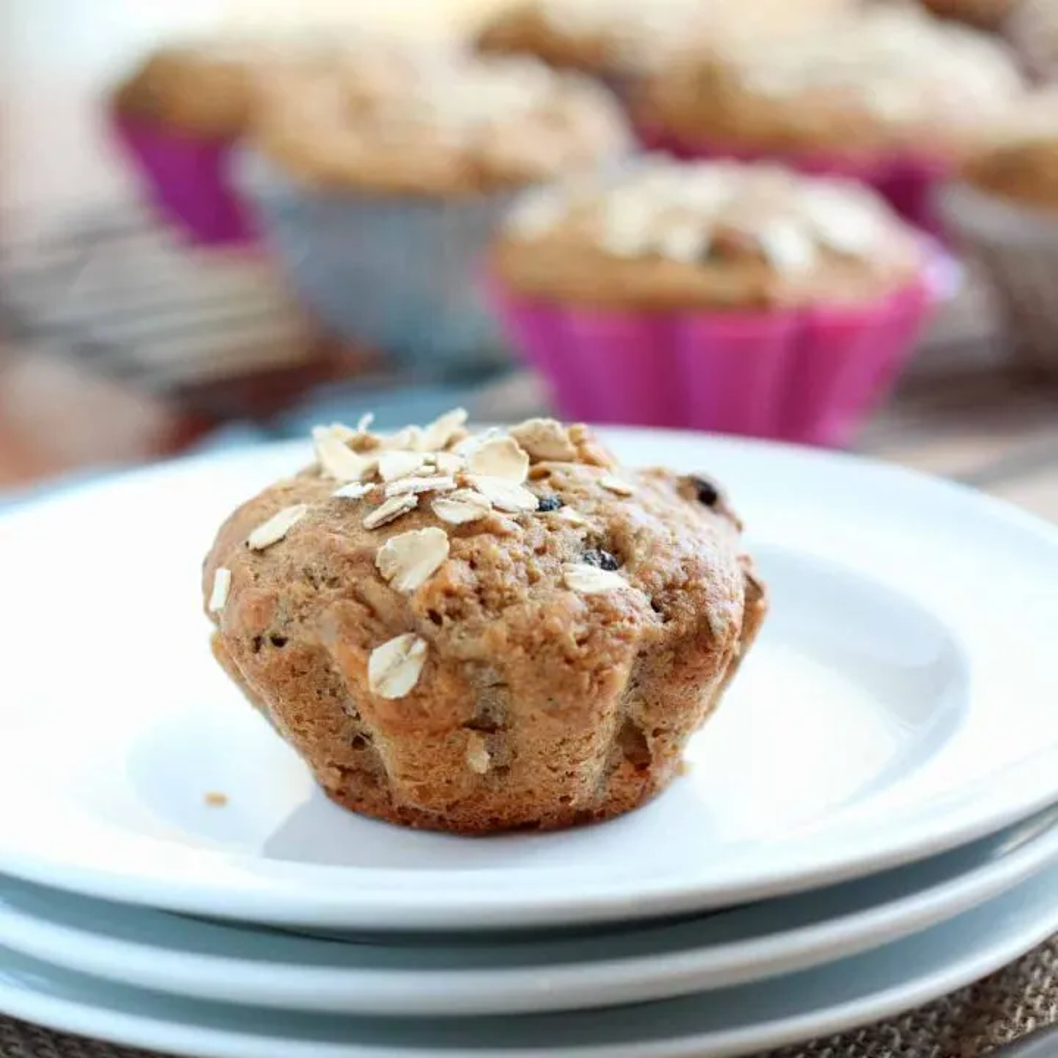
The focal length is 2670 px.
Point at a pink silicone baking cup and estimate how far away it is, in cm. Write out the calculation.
Pixel: (722, 365)
Edge pixels: (523, 356), (902, 365)
Span in pixels = √((902 − 523)² + (365 − 356)²) = 379 px
Actual span ≈ 6.0 cm
Depth = focal length × actual span ÷ span in pixels = 2670 × 6.0 ÷ 379 = 42.3 cm
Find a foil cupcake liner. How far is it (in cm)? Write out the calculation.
Pixel: (384, 266)
Edge pixels: (237, 175), (507, 357)
Span in pixels = √((507 − 237)² + (357 − 175)²) = 326 px
Actual span ≈ 6.0 cm
Depth = focal length × actual span ÷ span in pixels = 2670 × 6.0 ÷ 326 = 49.1 cm
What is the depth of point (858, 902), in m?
0.264
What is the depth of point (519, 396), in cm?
46.4
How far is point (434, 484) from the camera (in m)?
0.294
